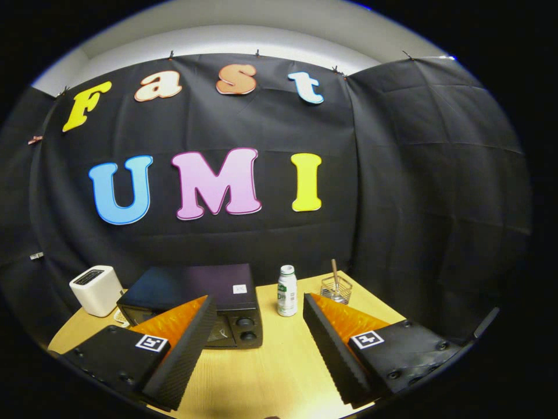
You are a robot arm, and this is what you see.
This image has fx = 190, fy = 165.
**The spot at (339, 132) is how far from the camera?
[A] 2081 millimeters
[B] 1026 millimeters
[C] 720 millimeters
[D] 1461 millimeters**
B

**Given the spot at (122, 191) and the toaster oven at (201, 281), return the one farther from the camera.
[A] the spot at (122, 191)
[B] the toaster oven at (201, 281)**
A

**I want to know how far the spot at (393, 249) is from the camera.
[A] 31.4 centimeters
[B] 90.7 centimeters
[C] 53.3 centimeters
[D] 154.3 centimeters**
B

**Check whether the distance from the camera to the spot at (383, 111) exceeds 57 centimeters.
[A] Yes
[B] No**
A

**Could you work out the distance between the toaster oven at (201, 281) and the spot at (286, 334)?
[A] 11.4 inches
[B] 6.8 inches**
A

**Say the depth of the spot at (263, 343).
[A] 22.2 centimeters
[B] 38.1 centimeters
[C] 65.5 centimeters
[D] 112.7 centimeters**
B

